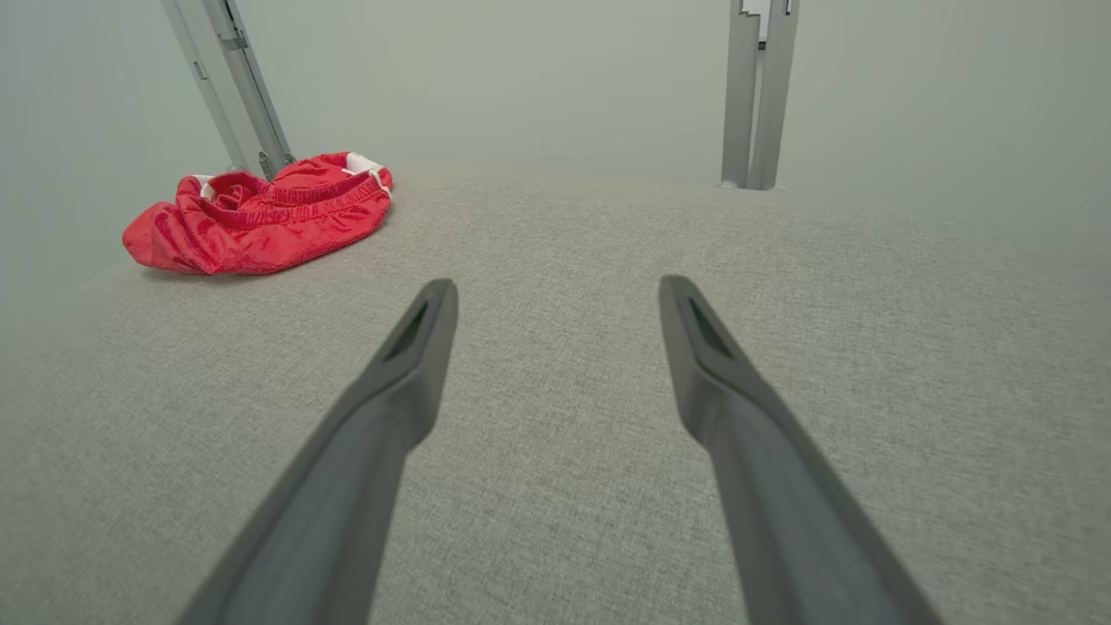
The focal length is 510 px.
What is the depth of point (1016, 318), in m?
0.264
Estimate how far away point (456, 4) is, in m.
0.824
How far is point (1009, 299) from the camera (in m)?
0.277
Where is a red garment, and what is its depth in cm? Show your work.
Location: (247, 226)
Edge pixels: (123, 241), (390, 199)
Size in the image = √((390 - 123)² + (241 - 199)²) = 270 px
Real size ≈ 23.3 cm
Depth = focal length × real size / size in the image = 510 × 23.3 / 270 = 44.0 cm
